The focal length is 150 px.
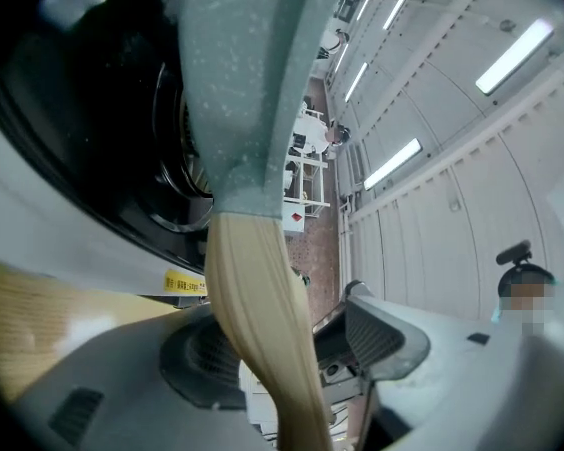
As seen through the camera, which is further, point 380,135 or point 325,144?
point 380,135

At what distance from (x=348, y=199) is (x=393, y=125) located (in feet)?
6.069

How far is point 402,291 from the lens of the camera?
177.7 centimetres

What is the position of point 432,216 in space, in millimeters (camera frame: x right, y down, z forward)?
(1973, -115, 1423)

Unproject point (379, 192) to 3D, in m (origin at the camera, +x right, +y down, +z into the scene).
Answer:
(1.897, -0.653, 2.545)

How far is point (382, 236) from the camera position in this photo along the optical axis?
2.392 metres

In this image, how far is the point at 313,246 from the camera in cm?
328.9

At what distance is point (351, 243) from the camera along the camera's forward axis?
133.76 inches

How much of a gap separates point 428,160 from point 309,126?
1.782 metres

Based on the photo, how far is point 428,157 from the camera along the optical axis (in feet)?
4.760

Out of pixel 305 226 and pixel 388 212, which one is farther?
pixel 305 226

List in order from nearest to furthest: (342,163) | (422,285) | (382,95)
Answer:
(422,285), (382,95), (342,163)

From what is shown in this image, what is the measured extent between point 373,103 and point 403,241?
3334 millimetres

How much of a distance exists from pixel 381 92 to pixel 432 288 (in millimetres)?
4046

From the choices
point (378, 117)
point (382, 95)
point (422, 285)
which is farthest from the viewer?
point (378, 117)

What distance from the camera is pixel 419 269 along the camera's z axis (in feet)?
5.084

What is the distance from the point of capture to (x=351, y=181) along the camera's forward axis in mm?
3158

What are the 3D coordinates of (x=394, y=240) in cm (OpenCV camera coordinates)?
(186.3, 26.0, 209.9)

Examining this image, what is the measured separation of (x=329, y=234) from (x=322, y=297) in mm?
1435

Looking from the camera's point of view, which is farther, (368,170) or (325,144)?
(368,170)

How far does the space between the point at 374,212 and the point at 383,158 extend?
3.708 feet

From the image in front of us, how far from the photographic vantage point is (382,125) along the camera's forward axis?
95.51 inches

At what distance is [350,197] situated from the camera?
325.2 cm
